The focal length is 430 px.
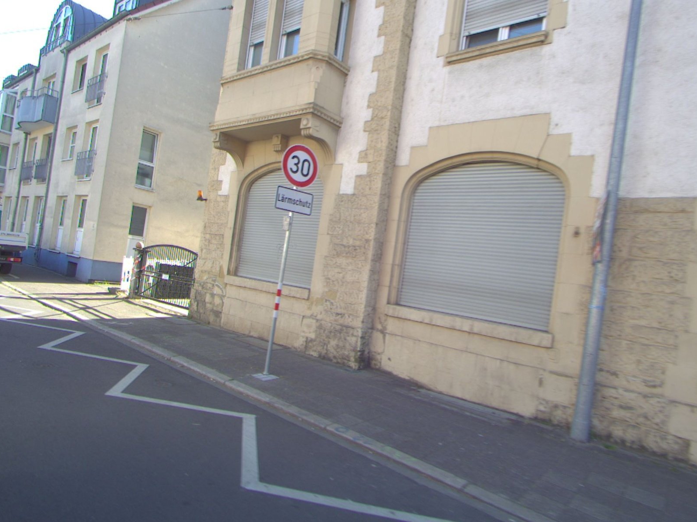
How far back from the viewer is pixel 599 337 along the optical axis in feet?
15.8

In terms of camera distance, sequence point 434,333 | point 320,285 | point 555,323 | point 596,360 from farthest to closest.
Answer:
point 320,285, point 434,333, point 555,323, point 596,360

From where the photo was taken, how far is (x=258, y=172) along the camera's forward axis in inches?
375

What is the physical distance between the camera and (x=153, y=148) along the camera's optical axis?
1691 cm

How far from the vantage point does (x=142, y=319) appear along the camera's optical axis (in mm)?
9879

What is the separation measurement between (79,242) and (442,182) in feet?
50.1

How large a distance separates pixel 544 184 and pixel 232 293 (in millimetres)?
6650

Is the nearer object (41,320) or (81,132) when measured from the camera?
(41,320)

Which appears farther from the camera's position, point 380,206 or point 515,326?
point 380,206

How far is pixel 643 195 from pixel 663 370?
1.97m

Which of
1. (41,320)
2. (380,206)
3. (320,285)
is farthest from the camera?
(41,320)

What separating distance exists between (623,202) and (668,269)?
0.90 meters

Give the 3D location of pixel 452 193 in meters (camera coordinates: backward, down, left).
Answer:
(-6.86, -1.04, -1.67)

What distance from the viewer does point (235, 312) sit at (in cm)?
941

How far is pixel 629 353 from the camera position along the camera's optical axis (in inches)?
191

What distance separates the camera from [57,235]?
18.5 metres

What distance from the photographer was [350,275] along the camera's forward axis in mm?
7417

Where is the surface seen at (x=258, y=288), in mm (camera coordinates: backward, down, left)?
(-8917, 549, 1844)

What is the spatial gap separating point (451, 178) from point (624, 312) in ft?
10.4

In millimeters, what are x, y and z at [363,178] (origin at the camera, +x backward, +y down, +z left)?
(-7450, -1369, -259)

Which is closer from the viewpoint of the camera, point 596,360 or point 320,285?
point 596,360

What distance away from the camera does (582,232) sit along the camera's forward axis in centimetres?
538

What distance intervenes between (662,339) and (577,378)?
103cm
